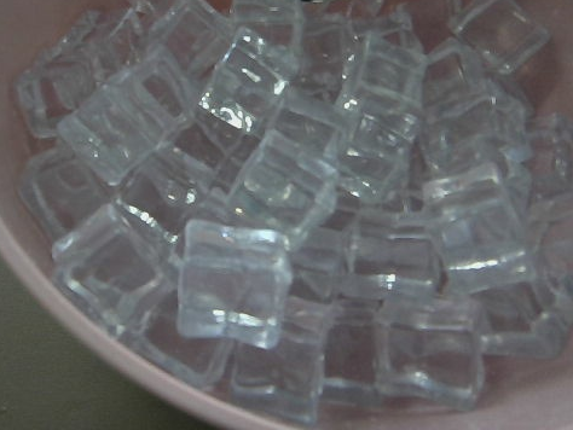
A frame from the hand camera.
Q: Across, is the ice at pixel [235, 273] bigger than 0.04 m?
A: no
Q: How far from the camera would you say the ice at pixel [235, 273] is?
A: approx. 0.132 m
